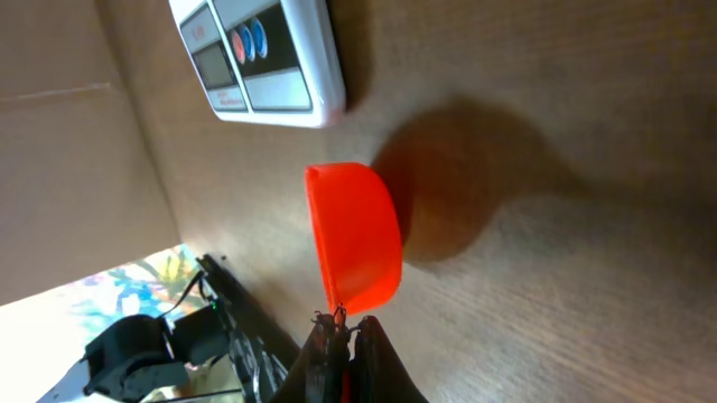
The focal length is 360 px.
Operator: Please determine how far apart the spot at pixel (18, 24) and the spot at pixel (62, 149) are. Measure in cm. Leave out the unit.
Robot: 25.1
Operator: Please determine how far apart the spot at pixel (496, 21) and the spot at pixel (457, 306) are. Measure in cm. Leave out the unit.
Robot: 9.6
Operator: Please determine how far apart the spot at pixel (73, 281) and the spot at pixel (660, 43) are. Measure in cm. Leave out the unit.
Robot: 107.1
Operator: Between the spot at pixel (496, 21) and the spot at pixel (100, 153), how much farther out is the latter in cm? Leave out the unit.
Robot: 74.3
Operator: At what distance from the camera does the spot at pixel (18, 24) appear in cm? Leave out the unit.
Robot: 72.1
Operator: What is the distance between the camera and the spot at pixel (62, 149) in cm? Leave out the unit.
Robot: 79.0
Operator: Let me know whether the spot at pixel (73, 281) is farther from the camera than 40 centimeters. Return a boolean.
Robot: true
